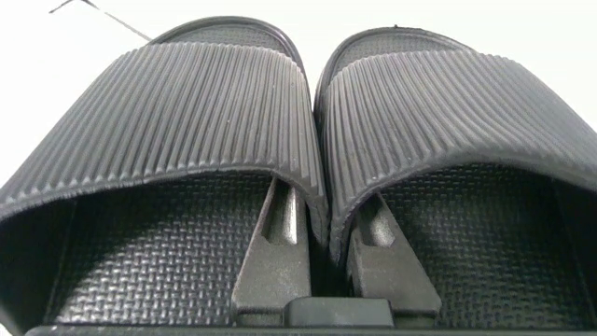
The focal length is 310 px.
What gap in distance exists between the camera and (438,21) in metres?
0.34

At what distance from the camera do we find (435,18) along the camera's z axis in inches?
13.59

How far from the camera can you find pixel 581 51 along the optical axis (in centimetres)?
30.2

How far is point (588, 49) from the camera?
302 millimetres

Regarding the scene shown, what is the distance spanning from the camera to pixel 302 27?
0.35 m

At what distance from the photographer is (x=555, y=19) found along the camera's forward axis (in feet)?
1.07

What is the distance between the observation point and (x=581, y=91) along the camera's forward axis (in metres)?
0.28

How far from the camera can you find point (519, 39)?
0.32 metres
